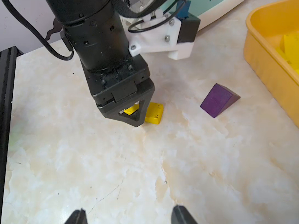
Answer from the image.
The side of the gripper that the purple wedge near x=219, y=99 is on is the right.
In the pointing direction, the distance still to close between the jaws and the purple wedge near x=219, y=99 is 193 mm.
